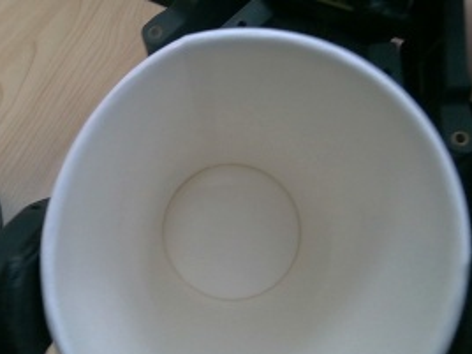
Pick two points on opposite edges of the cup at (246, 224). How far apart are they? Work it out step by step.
True span ≈ 7.2 cm
Opposite edges: (44, 224), (467, 224)
Span in pixels = 467 − 44 = 423 px
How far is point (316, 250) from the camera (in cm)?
10.0
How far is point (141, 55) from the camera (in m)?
0.37
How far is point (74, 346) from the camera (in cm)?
6.7
